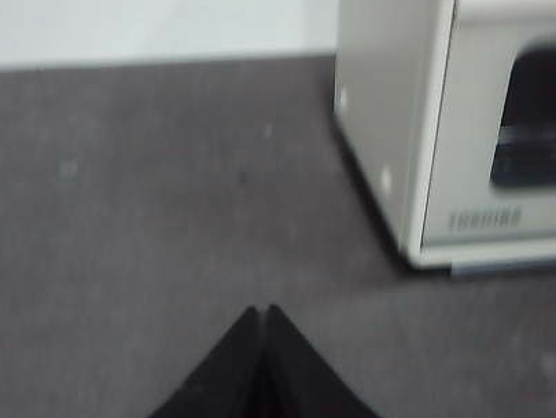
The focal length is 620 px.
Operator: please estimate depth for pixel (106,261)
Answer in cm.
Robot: approx. 41.2 cm
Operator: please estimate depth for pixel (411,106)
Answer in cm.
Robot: approx. 32.6 cm
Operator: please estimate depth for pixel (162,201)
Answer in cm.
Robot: approx. 47.3 cm
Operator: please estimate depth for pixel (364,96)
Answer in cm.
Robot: approx. 42.6 cm
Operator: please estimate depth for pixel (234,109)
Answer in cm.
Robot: approx. 60.6 cm
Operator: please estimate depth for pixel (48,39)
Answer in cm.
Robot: approx. 69.2 cm
